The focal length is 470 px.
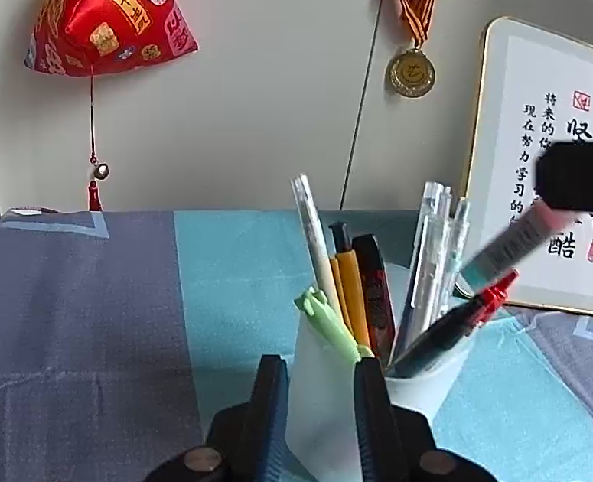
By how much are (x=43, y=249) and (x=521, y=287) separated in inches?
15.66

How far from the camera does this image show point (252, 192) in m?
0.663

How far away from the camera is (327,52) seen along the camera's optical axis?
573 mm

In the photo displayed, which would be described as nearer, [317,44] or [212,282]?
[212,282]

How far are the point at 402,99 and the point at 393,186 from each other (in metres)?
0.139

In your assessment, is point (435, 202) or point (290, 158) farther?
point (290, 158)

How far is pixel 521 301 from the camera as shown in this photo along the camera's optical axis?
36.2cm

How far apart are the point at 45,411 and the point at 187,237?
200 millimetres

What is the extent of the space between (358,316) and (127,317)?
175mm

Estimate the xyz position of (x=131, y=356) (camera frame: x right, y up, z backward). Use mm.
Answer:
(-102, -71, -271)

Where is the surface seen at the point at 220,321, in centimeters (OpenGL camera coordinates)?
(-5.1, -5.4, -31.1)

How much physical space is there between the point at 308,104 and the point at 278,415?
554mm

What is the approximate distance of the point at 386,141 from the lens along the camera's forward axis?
0.664 metres

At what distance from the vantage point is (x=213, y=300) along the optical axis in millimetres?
328

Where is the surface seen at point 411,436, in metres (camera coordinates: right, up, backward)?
(0.023, -0.040, -0.088)

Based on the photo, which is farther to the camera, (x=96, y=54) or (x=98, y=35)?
(x=96, y=54)

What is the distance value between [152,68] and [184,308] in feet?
1.167

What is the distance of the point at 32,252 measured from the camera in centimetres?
34.0

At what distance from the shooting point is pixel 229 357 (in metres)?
0.284

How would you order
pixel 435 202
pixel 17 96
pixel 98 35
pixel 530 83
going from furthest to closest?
pixel 17 96 > pixel 98 35 > pixel 530 83 > pixel 435 202

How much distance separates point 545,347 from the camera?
321 mm

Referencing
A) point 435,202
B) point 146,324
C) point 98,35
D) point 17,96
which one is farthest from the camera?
point 17,96

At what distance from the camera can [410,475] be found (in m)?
0.076
